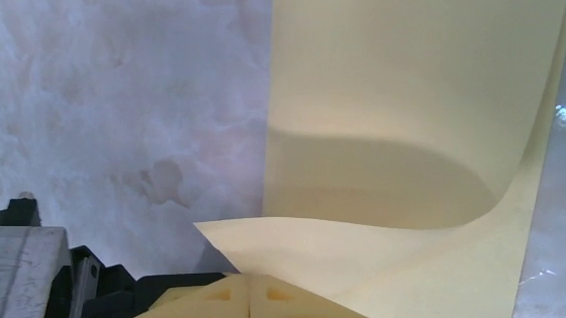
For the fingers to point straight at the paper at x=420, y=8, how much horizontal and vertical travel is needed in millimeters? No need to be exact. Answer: That's 53mm right and 57mm up.
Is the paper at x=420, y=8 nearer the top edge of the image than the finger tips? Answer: Yes.
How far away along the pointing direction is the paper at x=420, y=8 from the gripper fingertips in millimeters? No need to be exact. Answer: About 60mm, forward only.
